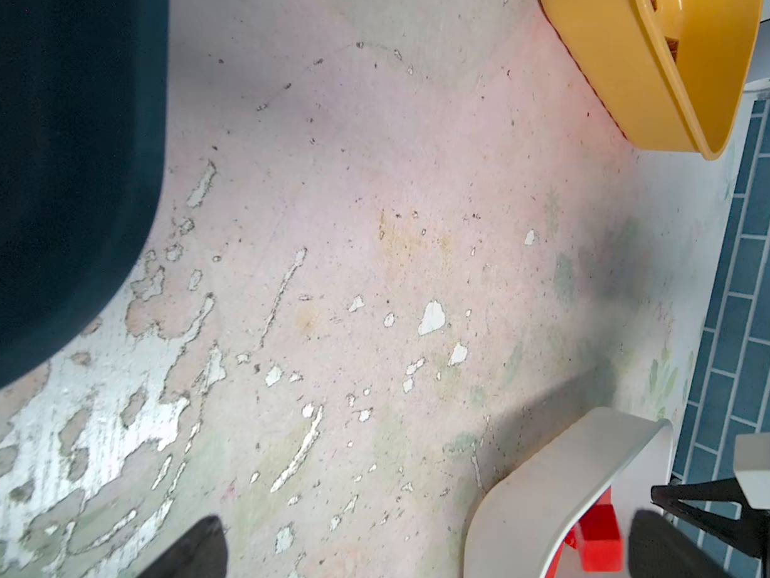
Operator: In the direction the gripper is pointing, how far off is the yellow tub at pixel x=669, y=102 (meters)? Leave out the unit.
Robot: 0.233
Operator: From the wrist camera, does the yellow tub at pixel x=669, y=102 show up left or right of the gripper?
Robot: right
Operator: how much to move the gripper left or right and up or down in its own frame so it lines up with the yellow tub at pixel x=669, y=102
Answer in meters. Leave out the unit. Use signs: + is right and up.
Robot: [0.159, 0.060]
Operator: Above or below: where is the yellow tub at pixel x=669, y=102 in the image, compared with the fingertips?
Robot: above
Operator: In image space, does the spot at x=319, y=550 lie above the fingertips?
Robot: no
